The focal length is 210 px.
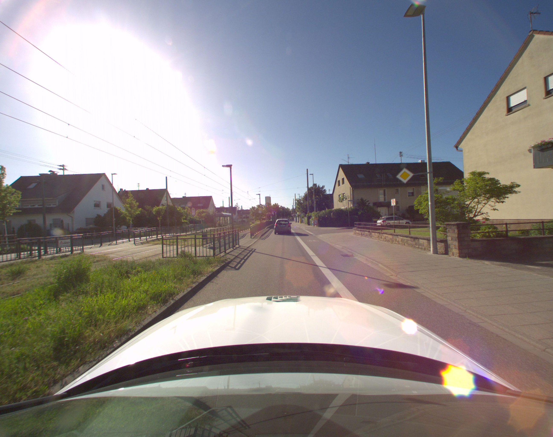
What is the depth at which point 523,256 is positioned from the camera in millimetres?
6301

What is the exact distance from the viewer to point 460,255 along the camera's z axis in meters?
6.55

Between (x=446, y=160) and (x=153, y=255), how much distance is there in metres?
47.6

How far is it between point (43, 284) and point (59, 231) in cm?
2919

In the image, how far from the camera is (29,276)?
6274mm

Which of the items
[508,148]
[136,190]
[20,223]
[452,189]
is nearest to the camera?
[452,189]

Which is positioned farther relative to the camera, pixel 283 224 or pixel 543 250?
pixel 283 224

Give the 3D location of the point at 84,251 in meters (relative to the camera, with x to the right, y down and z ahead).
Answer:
(-12.23, 2.08, 12.93)

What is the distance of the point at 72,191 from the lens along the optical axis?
30127mm

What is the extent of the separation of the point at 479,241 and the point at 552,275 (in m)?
2.43

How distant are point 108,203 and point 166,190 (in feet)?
31.8

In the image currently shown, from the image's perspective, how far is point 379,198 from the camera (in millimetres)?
32626

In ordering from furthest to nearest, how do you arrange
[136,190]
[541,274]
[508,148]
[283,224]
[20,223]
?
[136,190]
[20,223]
[283,224]
[508,148]
[541,274]

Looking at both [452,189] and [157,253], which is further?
[452,189]

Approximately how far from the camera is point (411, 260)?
6.51m

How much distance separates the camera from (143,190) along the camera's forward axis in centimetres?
5056

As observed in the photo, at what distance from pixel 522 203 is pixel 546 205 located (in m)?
1.07

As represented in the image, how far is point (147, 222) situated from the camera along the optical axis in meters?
40.6

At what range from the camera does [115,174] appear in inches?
1116

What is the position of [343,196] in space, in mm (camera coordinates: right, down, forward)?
(11008, -3597, 36319)

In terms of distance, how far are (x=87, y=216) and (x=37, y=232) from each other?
508cm

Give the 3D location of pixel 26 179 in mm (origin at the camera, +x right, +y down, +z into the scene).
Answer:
(-40009, -5868, 32572)

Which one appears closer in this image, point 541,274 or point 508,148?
point 541,274
